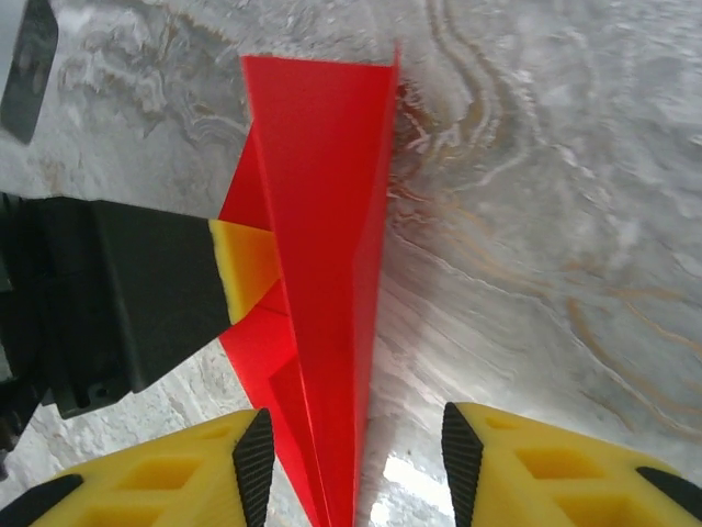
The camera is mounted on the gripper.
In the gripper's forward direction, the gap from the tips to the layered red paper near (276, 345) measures 7 cm.
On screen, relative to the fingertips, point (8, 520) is lower.
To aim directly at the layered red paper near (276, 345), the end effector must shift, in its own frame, down.
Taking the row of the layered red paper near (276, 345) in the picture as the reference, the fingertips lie below it.
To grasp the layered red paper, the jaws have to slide left.
